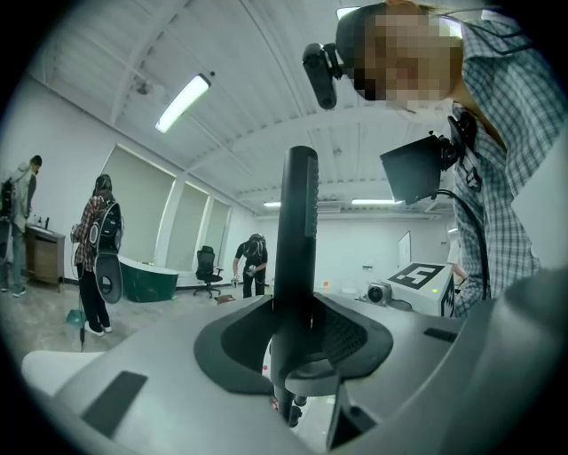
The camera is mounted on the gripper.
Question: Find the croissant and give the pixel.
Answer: I can't answer that: there isn't a croissant in the photo.

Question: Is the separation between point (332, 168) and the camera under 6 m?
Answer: yep

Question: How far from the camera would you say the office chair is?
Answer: Looks like 3.12 m.

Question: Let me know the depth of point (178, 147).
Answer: It's 2.15 m away.

